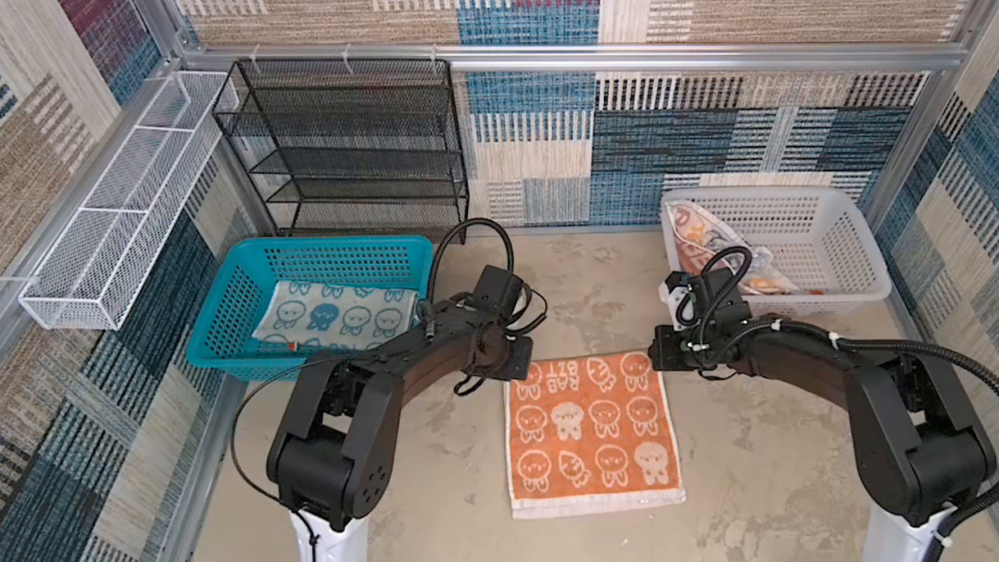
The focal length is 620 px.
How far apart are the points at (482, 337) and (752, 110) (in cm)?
65.4
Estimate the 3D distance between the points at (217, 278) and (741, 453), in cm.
88.7
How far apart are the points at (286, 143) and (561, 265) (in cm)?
54.1
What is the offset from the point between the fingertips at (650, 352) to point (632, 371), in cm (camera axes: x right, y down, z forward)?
-2.9, 3.0, 0.0
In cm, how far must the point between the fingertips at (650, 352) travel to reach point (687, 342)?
13.7
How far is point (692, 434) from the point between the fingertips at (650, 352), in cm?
14.2
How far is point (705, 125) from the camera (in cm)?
109.9
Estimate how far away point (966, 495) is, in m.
0.54
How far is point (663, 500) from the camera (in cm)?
88.2
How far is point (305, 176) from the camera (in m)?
1.15
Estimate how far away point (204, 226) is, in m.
1.03
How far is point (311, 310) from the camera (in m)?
1.09
